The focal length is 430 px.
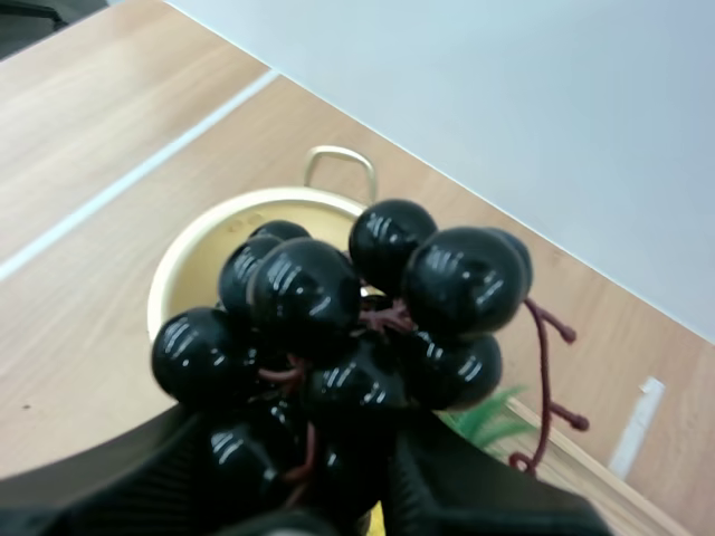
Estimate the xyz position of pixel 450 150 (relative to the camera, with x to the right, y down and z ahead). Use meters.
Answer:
(0.080, -0.108, 0.382)

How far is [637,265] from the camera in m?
0.338

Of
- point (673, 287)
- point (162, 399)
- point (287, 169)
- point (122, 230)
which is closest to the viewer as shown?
point (162, 399)

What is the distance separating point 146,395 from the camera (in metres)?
0.301

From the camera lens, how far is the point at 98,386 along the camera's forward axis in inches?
11.89

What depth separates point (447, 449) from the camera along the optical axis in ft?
0.249

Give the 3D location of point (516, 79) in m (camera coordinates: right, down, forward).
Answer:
(0.107, -0.132, 0.293)

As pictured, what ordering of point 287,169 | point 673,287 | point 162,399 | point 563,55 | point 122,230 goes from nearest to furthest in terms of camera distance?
point 563,55 → point 162,399 → point 673,287 → point 122,230 → point 287,169

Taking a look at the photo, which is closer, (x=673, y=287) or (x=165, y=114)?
(x=673, y=287)

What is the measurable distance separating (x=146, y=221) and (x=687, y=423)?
1.480 feet

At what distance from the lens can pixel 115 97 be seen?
0.434 meters

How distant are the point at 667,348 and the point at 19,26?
7.299 feet

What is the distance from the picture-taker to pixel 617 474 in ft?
0.963

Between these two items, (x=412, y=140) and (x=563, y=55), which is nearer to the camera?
(x=563, y=55)

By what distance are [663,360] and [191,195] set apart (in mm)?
412

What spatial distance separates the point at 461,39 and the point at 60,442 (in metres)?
0.385

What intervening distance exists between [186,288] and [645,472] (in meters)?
0.331

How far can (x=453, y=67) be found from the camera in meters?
0.320

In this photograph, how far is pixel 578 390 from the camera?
0.320m

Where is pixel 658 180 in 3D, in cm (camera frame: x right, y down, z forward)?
(19.4, -6.0, 27.9)

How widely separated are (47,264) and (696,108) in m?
0.458

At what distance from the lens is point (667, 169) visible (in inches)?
10.62
